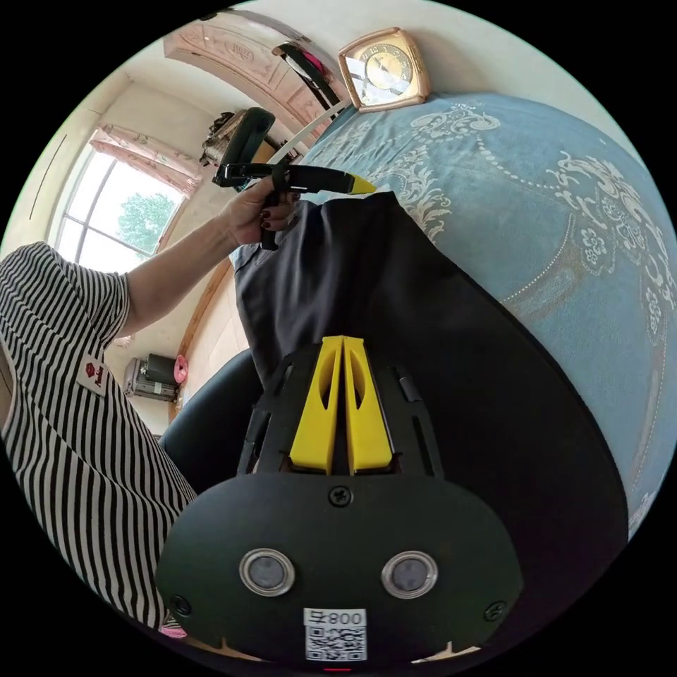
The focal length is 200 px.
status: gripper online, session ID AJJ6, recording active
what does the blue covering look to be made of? patterned fabric
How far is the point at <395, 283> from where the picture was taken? Roughly 17.8 cm
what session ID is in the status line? The session ID is AJJ6.
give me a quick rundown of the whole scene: Fisheye view of a room where a person in a black and white striped top holds a gripper with a yellow tip against a black cloth item. The cloth lies on a surface with a patterned blue cover, and a gold-toned clock sits at the far side. A second gripper with yellow jaws is in the foreground, and a window with pinkish curtains is on the left.
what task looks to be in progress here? Someone seems to be handling a black cloth item with hand-held grippers, maybe to fold or straighten it.
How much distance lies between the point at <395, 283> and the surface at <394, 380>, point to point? Roughly 11.9 cm
